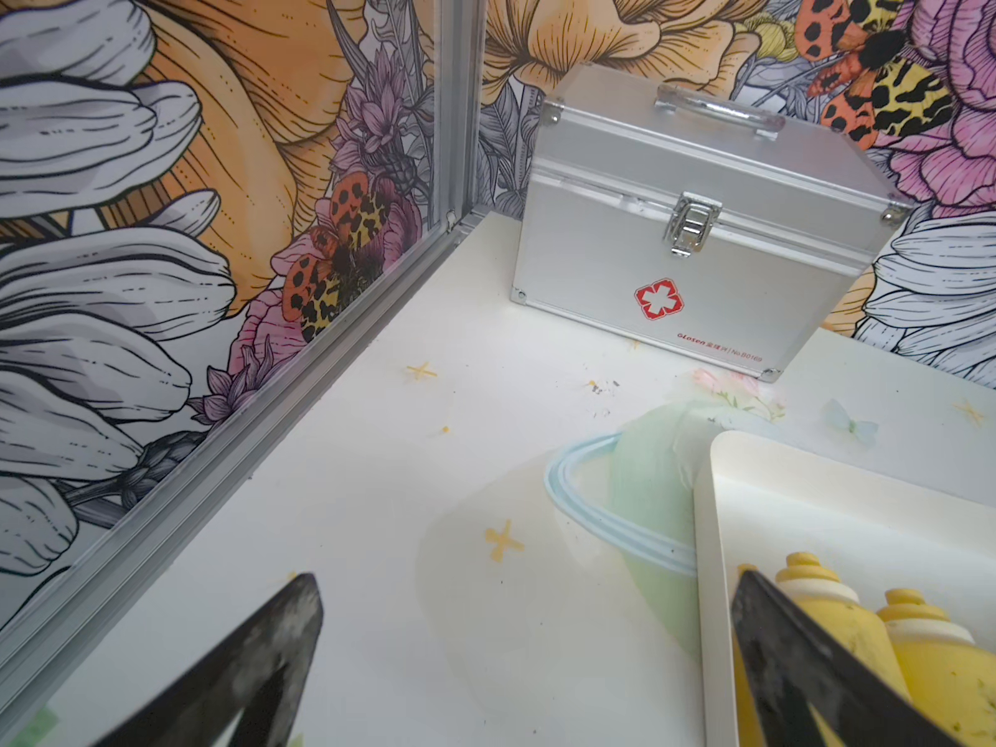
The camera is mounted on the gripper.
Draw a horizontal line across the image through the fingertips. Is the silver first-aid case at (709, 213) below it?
no

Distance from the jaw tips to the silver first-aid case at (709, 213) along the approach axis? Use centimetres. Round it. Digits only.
24

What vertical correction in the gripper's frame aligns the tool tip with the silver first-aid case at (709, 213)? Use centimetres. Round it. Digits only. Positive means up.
4

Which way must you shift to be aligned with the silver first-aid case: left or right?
right

